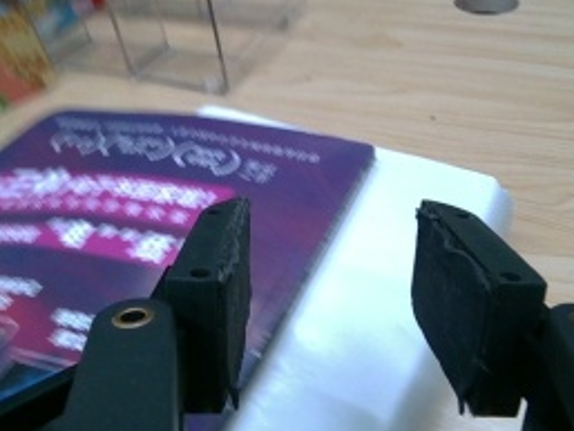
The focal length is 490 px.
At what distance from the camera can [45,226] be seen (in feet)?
0.605

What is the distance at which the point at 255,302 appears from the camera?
146 millimetres

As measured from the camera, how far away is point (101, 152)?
0.220 m

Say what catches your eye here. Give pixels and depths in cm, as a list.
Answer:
- white book (358, 380): 13.3 cm

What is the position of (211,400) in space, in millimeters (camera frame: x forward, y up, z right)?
(78, -30, -12)

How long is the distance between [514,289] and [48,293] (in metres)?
0.142

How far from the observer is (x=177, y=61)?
0.366 metres

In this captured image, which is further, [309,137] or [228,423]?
[309,137]

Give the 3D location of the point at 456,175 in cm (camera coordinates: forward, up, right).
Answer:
(18.6, 1.5, 6.5)

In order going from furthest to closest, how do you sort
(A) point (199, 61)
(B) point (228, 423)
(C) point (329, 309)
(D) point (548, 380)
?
(A) point (199, 61), (C) point (329, 309), (B) point (228, 423), (D) point (548, 380)

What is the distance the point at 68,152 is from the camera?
0.228 m

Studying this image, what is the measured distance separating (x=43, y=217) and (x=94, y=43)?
0.273m

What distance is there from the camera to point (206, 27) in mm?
410

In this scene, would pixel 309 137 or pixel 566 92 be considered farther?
pixel 566 92

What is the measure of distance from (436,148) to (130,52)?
225 millimetres

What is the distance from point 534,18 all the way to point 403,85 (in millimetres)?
138

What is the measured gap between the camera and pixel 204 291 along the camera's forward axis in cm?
7.3

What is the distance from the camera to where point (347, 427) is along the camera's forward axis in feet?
0.407
